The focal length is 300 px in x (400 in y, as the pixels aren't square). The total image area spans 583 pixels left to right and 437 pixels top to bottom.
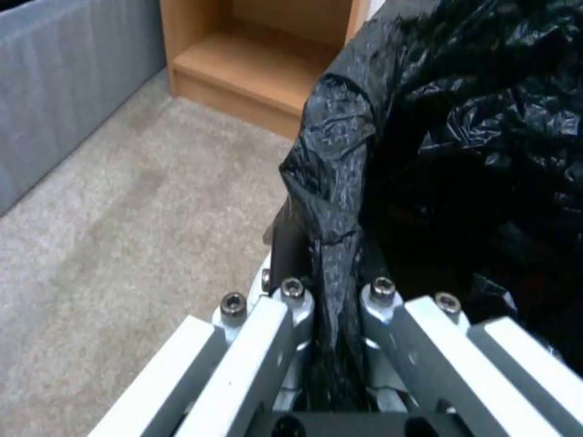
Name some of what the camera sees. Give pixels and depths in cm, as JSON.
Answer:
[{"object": "crinkled black bag", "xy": [473, 152], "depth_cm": 18.6}]

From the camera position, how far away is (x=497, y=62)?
0.16m

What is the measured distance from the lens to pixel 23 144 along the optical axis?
17.82 inches

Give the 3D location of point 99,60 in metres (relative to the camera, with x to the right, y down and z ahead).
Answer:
(-0.362, -0.224, 0.559)

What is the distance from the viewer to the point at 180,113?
2.186 feet

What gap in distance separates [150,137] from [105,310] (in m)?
0.30

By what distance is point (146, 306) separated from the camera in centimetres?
41.0

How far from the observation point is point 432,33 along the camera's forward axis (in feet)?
0.50

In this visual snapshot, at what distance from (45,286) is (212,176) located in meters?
0.28

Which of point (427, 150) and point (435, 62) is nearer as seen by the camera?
point (435, 62)

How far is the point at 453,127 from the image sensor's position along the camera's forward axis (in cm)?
18.3

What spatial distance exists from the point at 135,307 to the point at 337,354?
0.39 meters

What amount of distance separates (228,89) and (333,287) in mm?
623

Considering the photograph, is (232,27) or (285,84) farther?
(232,27)

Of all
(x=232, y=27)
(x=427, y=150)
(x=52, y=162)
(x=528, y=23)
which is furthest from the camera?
(x=232, y=27)

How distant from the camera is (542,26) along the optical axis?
151 mm

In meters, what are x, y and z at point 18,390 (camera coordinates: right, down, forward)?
(-0.308, 0.148, 0.334)

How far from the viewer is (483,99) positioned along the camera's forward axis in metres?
0.17
